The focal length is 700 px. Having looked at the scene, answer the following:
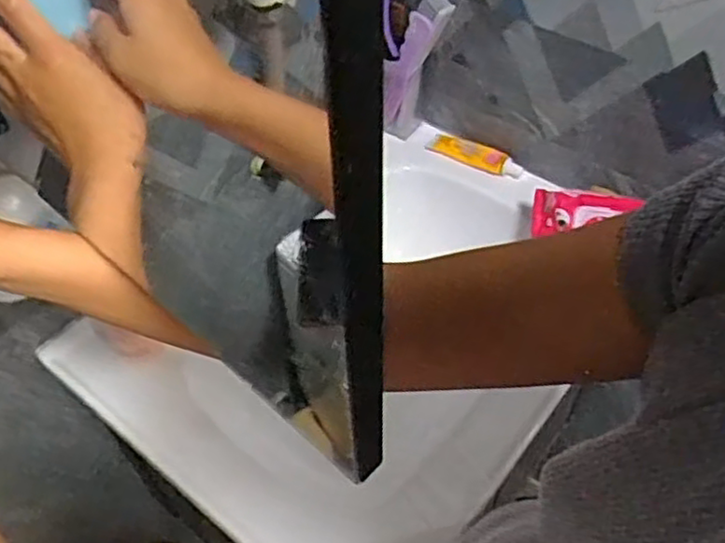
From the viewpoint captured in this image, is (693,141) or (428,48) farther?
(428,48)

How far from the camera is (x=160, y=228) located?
2.626ft

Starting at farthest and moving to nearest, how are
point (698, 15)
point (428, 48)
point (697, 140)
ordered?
point (428, 48) → point (697, 140) → point (698, 15)

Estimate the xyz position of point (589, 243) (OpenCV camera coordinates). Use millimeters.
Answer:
(108, -14, 334)

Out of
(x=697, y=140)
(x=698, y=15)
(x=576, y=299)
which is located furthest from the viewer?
(x=697, y=140)

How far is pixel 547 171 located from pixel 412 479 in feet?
1.431

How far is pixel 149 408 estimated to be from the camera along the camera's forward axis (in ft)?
2.355

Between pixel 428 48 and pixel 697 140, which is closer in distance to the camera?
pixel 697 140

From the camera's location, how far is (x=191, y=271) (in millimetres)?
841

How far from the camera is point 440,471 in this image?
0.680m

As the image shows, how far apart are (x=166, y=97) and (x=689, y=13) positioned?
515 mm

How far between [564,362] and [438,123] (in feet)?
2.153

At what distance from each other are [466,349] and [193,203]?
19.78 inches

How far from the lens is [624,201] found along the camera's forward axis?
763 mm

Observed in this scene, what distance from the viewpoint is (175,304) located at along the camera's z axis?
0.853m

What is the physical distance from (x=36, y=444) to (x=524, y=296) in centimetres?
67.4

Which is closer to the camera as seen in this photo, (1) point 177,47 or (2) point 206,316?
(1) point 177,47

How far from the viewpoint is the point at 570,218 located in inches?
31.07

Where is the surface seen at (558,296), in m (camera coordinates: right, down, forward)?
(0.097, 0.012, 0.346)

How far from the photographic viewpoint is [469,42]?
0.858 meters

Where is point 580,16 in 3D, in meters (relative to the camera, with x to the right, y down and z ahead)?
(0.228, -0.267, 0.734)

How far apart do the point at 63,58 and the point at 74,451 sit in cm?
59.9

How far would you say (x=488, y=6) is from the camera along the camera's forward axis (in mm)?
805
